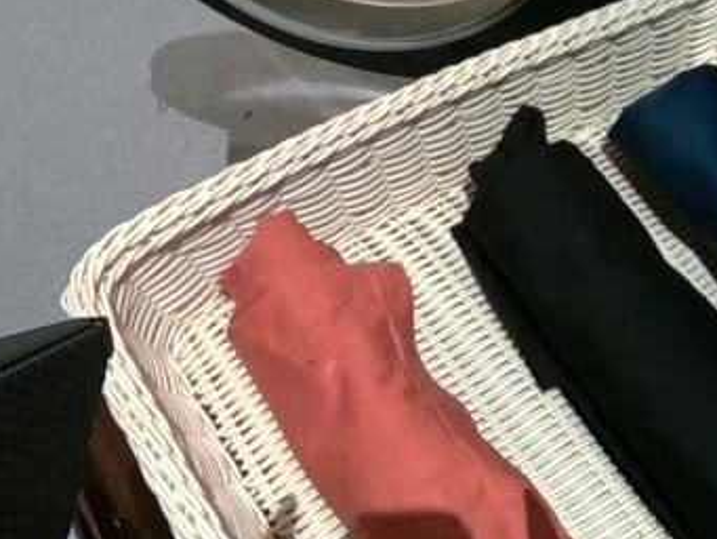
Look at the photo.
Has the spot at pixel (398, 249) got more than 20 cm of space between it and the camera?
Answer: Yes.
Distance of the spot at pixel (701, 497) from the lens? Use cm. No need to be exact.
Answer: About 33 cm.
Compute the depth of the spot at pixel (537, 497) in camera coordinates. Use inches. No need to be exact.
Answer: About 12 in.
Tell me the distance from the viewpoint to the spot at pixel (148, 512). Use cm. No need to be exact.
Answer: About 34 cm.
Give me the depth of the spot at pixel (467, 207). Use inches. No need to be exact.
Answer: About 17 in.
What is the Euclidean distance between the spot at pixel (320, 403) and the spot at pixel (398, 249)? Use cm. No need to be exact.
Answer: About 11 cm.
